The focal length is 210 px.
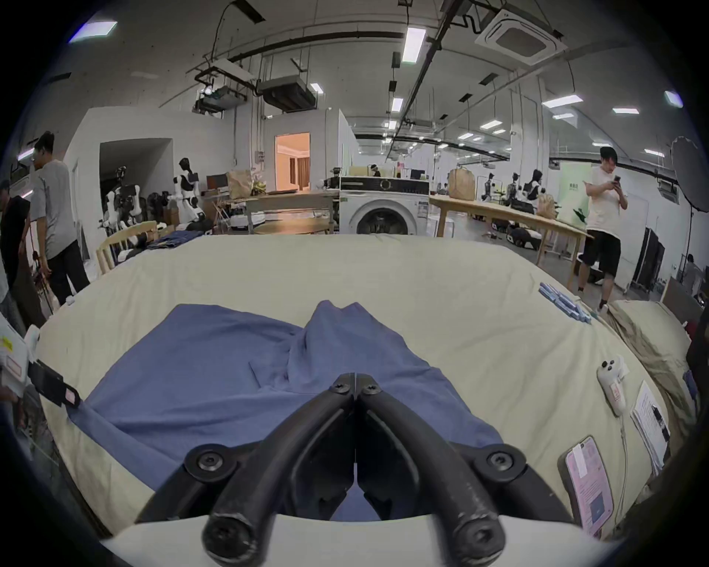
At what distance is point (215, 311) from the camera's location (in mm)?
347

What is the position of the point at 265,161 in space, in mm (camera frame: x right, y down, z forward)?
(-2677, -3686, 5287)

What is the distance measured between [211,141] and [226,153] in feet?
2.071

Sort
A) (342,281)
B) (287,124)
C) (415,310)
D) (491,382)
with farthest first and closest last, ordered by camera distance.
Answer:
(287,124), (342,281), (415,310), (491,382)

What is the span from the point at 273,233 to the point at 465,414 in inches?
65.76

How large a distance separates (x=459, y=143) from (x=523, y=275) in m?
8.292

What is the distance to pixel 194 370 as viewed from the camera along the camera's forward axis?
233 mm

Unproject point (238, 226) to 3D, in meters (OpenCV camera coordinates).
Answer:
(-2.174, -1.065, 3.463)

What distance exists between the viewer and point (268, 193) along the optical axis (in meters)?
1.454

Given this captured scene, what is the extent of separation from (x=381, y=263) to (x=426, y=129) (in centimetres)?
838.6

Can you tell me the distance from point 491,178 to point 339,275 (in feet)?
21.700

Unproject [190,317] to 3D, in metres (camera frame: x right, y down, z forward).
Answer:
(-0.322, 0.066, 0.329)

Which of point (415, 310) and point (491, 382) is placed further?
point (415, 310)

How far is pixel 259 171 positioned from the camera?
17.092 feet

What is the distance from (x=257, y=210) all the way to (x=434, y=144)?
7.327 meters

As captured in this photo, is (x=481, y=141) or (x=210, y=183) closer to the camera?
(x=210, y=183)

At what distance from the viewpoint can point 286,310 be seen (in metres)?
0.389

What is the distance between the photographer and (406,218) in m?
1.305

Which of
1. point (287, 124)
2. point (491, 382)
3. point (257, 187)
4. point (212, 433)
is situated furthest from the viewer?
point (287, 124)

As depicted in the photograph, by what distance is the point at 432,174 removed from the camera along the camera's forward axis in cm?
642.9

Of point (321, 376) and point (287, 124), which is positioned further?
point (287, 124)

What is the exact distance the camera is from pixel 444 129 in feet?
19.809

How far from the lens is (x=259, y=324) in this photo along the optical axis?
324mm
